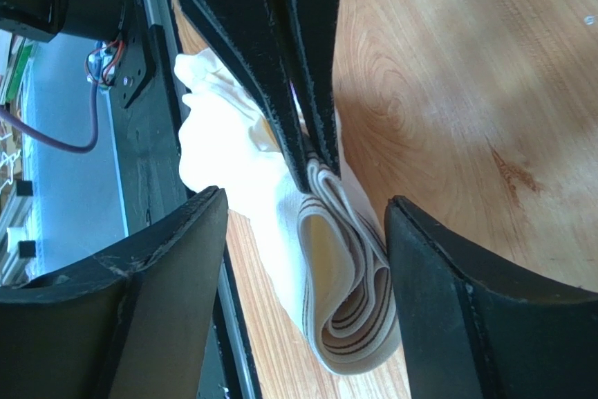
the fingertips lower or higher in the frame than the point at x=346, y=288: higher
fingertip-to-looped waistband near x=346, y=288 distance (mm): 31
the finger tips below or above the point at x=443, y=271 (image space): above
